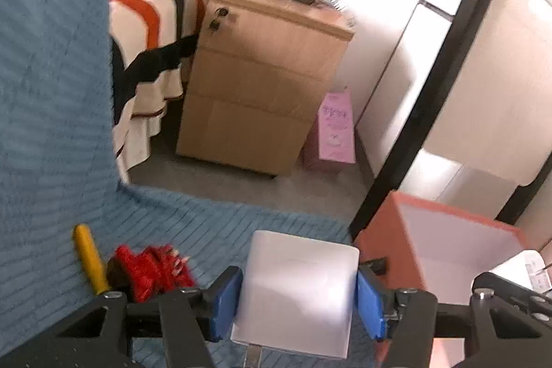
(1) Grasp planning: width of the white plug adapter at pixel (x=297, y=296)? Measure in centimeters.
Solution: 4.4 cm
(2) Which is closest to the camera between the yellow stick at pixel (x=89, y=256) and the orange box at pixel (x=392, y=235)?
Solution: the yellow stick
(3) What's the as-the-crow-flies distance from the orange box at pixel (x=392, y=235) to the yellow stick at pixel (x=89, y=256)? Measure in centimeters.
Solution: 41.8 cm
(4) Is the pink carton at pixel (x=336, y=129) or the blue quilted seat at pixel (x=21, y=180) the nearer one?
Solution: the blue quilted seat
(5) So how far away from us is the white plug adapter at pixel (x=297, y=296) in this picture? Measure in centimeters.
Solution: 12.7 cm
